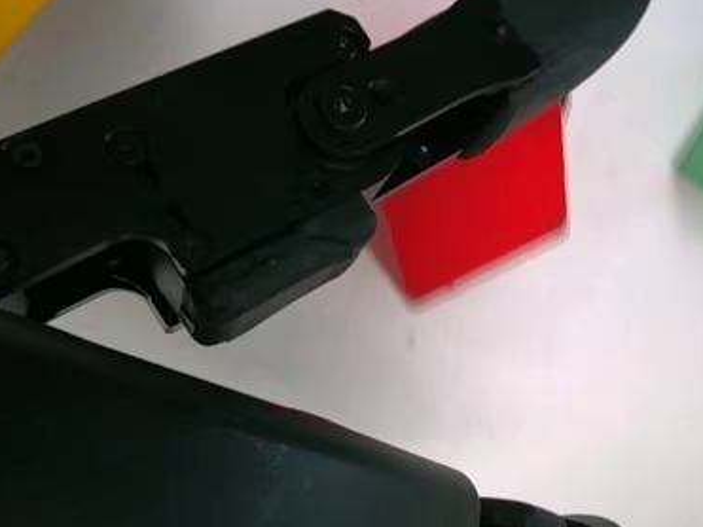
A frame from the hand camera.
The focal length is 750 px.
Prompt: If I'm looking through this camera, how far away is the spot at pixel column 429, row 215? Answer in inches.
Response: 6.8 inches.

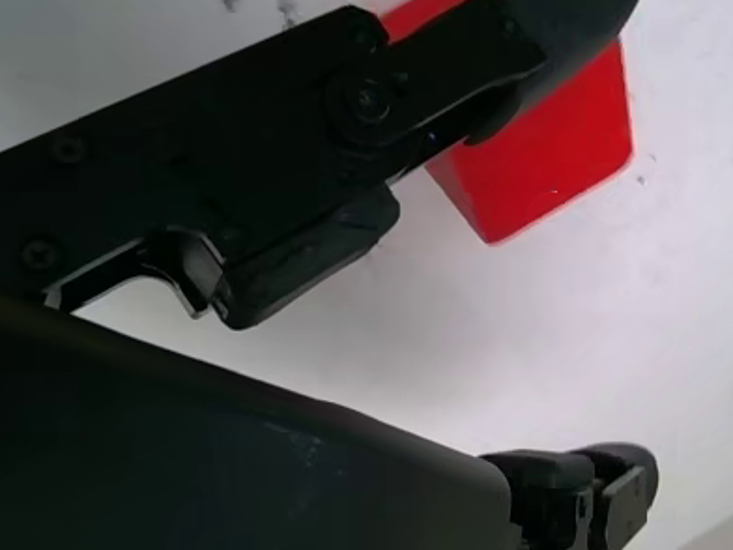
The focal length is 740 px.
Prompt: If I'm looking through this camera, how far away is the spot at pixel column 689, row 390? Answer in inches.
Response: 16.4 inches.

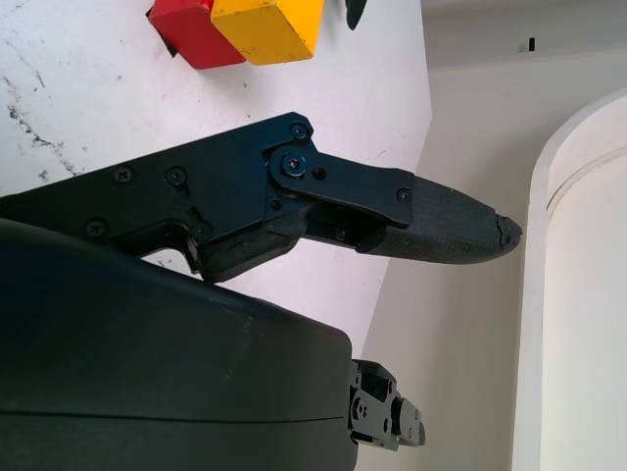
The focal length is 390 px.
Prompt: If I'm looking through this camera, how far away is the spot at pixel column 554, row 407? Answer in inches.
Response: 33.7 inches.

